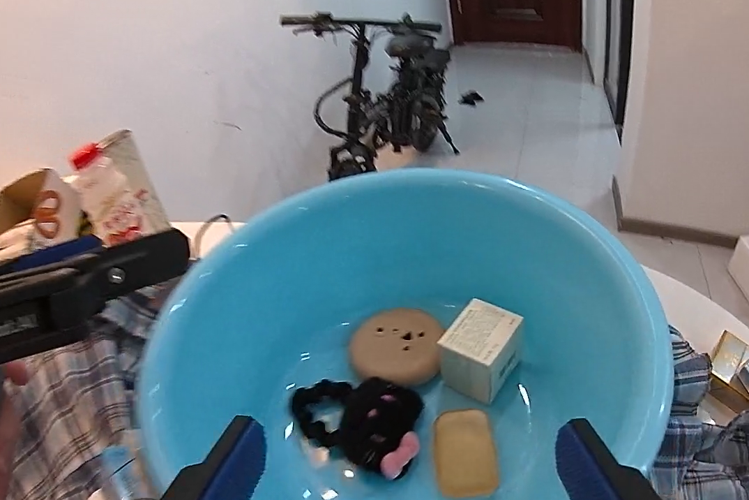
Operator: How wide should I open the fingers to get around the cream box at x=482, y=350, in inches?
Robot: 2.1 inches
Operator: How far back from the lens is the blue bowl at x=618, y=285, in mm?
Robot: 226 millimetres
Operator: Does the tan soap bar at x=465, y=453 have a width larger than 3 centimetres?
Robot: yes
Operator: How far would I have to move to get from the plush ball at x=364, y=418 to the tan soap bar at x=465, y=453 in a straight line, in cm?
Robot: 7.1 centimetres
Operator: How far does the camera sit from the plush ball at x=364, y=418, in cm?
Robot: 27.2 centimetres
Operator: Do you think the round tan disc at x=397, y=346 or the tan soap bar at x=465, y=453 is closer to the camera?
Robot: the tan soap bar
